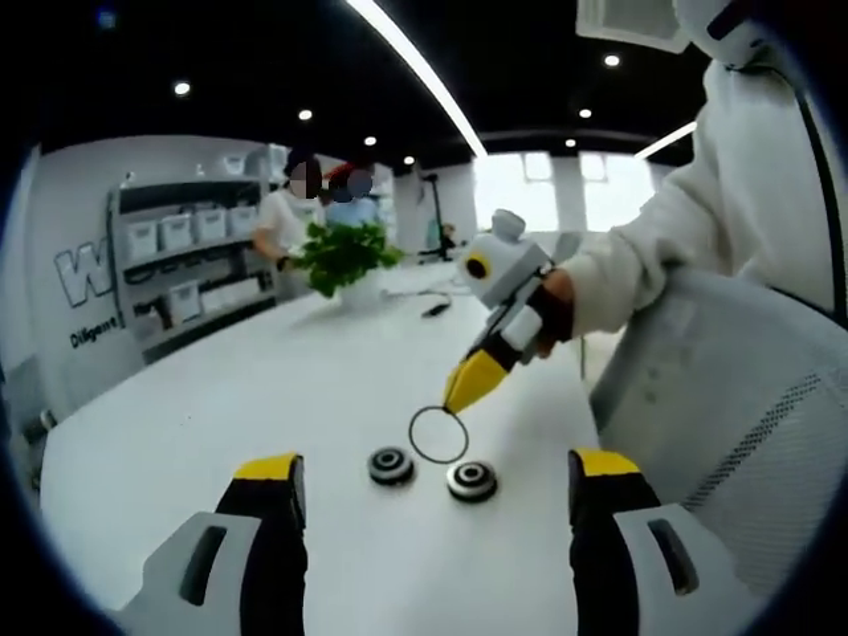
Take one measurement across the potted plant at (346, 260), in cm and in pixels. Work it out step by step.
Actual size ≈ 24.7 cm
Opposite edges: (330, 297), (362, 225)
Size in pixels = √((362 − 330)² + (297 − 225)²) = 79 px
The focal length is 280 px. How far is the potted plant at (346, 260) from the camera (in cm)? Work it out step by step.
Distance from the camera = focal length × actual size ÷ size in pixels = 280 × 24.7 ÷ 79 = 87.5 cm
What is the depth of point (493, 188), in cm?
479.1
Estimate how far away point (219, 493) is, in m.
0.197
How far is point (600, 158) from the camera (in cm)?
394.8
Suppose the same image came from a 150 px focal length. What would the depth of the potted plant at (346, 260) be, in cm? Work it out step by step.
Distance from the camera = focal length × actual size ÷ size in pixels = 150 × 24.7 ÷ 79 = 46.9 cm
